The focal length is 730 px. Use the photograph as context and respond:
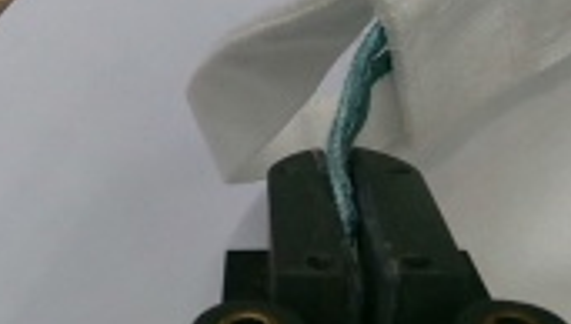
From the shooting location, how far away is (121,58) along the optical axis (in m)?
0.288

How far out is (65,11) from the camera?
0.996ft

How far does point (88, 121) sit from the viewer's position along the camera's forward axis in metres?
0.276

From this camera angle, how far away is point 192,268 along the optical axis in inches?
9.50

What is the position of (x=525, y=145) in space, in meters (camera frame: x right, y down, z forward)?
(0.054, -0.004, 0.165)

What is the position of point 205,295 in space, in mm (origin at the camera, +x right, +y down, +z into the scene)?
(-26, 44, 236)

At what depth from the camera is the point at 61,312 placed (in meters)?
0.242

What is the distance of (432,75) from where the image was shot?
0.127 m

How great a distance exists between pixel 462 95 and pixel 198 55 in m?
0.162

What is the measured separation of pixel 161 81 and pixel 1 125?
0.066m

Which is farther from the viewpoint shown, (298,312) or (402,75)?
(402,75)

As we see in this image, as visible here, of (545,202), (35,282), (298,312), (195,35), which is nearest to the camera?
(298,312)

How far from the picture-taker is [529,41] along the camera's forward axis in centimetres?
14.1

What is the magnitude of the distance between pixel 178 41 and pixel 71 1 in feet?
0.183

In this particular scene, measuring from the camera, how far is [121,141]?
0.270 m

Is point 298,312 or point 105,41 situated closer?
point 298,312

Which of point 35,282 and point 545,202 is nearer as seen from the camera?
point 545,202

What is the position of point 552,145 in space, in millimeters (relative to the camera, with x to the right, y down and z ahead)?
(60, -4, 166)

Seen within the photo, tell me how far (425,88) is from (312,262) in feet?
0.185

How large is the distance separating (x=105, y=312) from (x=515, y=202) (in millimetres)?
140

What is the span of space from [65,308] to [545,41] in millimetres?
175

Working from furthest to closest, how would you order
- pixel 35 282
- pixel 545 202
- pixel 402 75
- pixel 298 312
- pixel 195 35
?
pixel 195 35 → pixel 35 282 → pixel 545 202 → pixel 402 75 → pixel 298 312

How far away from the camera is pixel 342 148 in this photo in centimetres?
11.5
